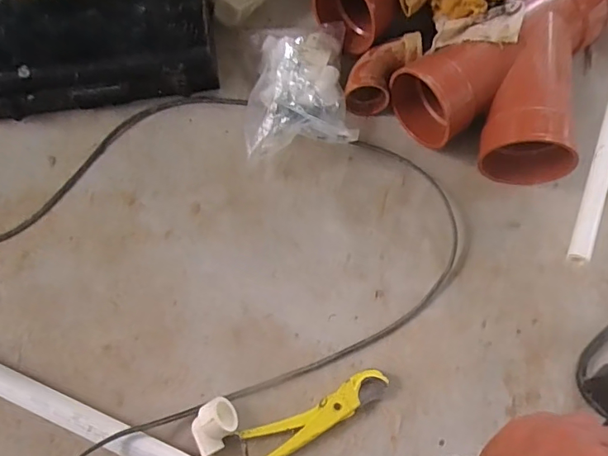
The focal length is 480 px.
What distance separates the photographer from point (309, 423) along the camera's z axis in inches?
22.50

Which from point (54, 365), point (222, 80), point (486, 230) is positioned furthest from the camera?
point (222, 80)

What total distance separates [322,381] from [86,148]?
48.2 centimetres

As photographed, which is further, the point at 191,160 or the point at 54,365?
the point at 191,160

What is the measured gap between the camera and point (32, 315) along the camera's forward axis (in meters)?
0.634

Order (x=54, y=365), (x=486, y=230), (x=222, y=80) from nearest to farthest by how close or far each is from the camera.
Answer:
(x=54, y=365) → (x=486, y=230) → (x=222, y=80)

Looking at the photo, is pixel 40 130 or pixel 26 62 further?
pixel 40 130

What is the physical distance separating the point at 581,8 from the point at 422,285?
17.01 inches

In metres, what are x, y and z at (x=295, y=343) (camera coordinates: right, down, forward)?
(-0.011, 0.148, 0.616)

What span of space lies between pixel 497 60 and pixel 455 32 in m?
0.072

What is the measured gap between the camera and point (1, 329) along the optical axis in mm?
624

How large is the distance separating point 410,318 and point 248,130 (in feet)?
1.111

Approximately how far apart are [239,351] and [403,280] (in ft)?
0.772

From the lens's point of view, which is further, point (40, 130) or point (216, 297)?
point (40, 130)

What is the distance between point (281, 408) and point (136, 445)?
17.3 cm

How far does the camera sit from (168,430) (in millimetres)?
572

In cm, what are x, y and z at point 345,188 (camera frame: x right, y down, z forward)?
(5.9, -5.5, 69.8)

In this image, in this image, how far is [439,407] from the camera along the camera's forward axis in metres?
0.595

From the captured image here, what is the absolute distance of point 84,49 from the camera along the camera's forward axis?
0.668 meters

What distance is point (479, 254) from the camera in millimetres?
663

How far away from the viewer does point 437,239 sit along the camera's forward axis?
2.186 ft

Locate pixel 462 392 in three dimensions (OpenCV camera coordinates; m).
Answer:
(0.197, 0.205, 0.601)

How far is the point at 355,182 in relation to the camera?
70.2 centimetres
